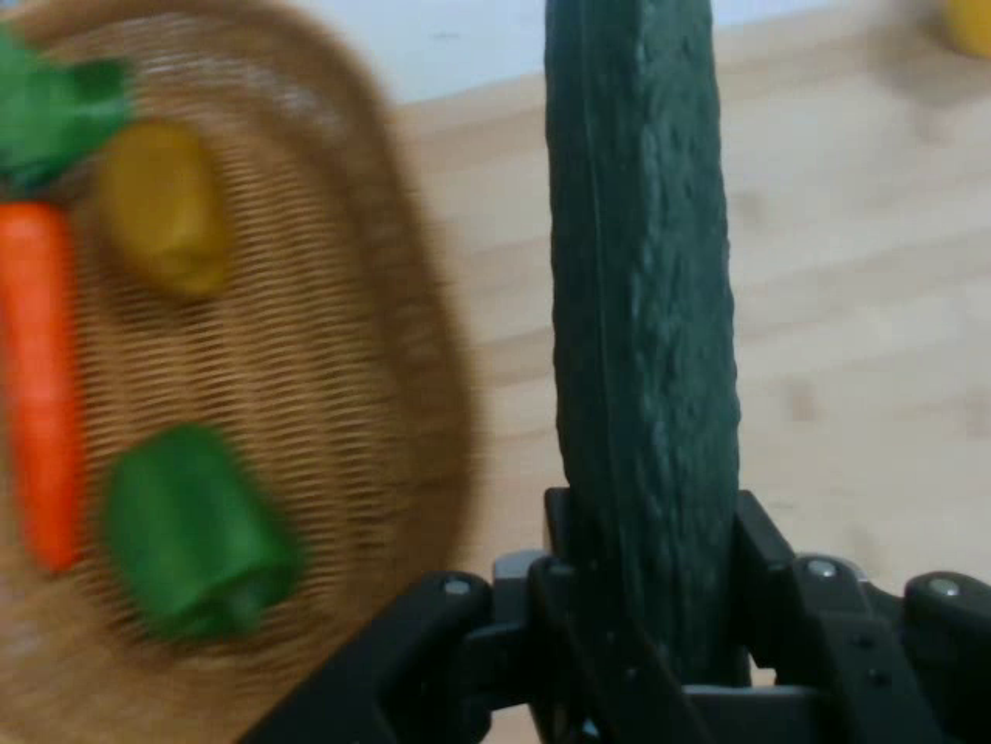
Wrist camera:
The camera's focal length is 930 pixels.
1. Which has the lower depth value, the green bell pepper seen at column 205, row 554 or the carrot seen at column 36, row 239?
the green bell pepper
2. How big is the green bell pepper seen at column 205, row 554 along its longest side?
90 mm
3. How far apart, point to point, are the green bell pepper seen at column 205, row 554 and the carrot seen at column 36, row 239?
179 mm
